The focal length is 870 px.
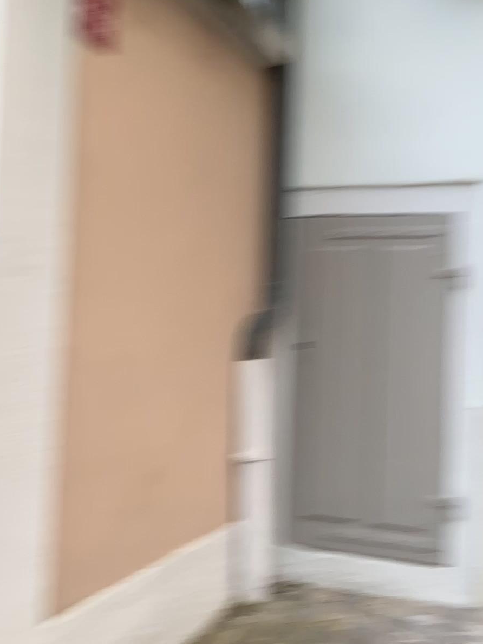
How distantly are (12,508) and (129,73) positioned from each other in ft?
3.51

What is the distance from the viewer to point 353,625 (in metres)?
2.85

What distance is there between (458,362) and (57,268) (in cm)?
172

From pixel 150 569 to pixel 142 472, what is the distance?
273 millimetres

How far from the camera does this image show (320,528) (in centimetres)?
334

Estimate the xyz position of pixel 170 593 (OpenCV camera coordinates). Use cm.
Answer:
(-20, 76, 248)

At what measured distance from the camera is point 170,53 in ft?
7.69

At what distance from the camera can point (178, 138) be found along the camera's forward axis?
7.90 feet

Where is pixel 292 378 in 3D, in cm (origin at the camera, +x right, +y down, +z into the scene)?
(19, 21, 332)

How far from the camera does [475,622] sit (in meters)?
2.84

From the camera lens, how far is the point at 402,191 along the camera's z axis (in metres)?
3.21

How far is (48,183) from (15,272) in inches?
7.9

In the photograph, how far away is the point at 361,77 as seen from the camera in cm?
330

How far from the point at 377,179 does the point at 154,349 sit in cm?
133

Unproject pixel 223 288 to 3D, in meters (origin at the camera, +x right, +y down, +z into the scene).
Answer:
(-0.06, -0.10, 2.74)

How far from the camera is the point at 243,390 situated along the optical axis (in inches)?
114

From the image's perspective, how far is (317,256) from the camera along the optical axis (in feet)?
11.0
